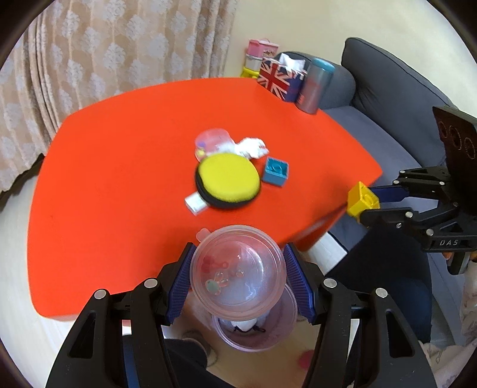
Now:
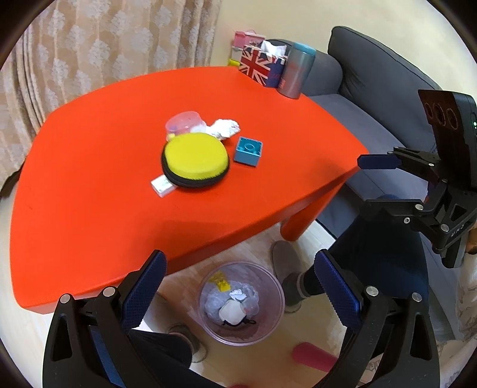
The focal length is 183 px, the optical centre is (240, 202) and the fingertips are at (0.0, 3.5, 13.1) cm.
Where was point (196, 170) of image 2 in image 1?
[232, 192]
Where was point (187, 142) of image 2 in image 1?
[221, 163]
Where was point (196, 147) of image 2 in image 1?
[231, 169]
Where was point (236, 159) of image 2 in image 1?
[264, 179]
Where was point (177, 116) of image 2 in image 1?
[206, 132]
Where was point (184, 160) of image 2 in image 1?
[220, 182]
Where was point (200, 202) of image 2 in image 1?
[233, 221]
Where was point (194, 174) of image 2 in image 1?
[230, 195]
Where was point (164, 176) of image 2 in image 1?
[197, 194]
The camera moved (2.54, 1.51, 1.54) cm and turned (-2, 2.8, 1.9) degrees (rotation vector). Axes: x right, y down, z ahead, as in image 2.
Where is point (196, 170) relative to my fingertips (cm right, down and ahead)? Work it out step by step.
In image 1: (232, 192)
Lens distortion: small
Corrected for the turn = (232, 192) rotated by (2, -2.8, -1.9) degrees = (223, 186)
Parallax in x = 223 - 196 = 27 px
Pixels from centre = 223 - 240 = -17 px
Depth = (focal length * move right - pixels from centre * move ahead) / parallax = (183 * 2.54 - (-17) * 1.54) / 27 = (464.82 - (-26.18)) / 27 = 491 / 27 = 18.2 cm
Right of the camera = (x - centre x) * depth / focal length = (196 - 240) * 18.2 / 183 = -4.4 cm
Down from the camera = (y - centre y) * depth / focal length = (170 - 202) * 18.2 / 183 = -3.2 cm
Offset = (right, down, depth) - fingertips = (-4.4, -3.2, 18.2) - (0.0, 3.5, 13.1) = (-4.4, -6.7, 5.1) cm
If I closed now, would that point be between the fingertips? no
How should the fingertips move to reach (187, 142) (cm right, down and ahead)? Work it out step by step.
In image 1: (221, 163)
Lens distortion: too large to triangulate
Depth: about 19.3 cm
Right of the camera: about -6.0 cm
Down from the camera: about -6.8 cm
Offset = (right, down, depth) - fingertips = (-6.0, -6.8, 19.3) - (0.0, 3.5, 13.1) = (-6.0, -10.3, 6.2) cm
If I closed now, would that point be between the fingertips? no
